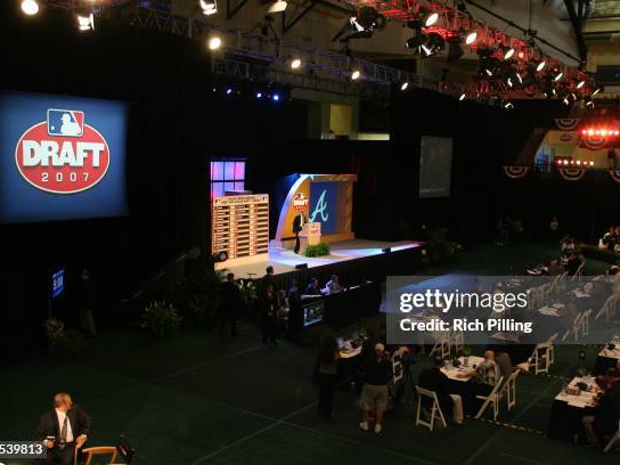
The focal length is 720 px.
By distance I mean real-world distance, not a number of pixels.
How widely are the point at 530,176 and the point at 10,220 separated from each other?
22748 millimetres

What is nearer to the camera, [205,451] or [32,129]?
[205,451]

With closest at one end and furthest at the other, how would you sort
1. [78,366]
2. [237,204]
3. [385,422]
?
[385,422] < [78,366] < [237,204]

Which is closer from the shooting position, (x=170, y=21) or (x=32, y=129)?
(x=32, y=129)

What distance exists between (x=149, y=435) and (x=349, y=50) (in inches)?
508

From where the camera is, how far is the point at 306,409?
9425 mm

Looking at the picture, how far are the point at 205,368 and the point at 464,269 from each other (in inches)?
495

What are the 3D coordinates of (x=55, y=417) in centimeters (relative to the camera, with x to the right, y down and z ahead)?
(-236, 172, 669)

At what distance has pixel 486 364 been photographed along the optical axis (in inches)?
377

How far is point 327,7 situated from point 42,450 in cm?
1827

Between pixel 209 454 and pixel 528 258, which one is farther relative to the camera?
pixel 528 258

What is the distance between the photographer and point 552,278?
1677cm

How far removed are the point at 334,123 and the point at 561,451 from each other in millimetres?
22385

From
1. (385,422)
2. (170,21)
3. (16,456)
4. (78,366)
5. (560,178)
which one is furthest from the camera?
(560,178)

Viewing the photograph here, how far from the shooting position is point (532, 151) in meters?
28.6

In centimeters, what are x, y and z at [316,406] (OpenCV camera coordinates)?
(8, 232, 957)

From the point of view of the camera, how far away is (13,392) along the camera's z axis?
9.60 metres

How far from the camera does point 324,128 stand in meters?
27.8

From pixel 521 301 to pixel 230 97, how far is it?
34.2ft

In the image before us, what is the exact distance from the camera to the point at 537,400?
10.1 meters

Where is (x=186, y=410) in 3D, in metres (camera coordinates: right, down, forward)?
(-1.57, 2.27, 9.17)

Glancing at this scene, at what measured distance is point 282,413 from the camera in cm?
926

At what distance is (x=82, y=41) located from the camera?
11.7 metres
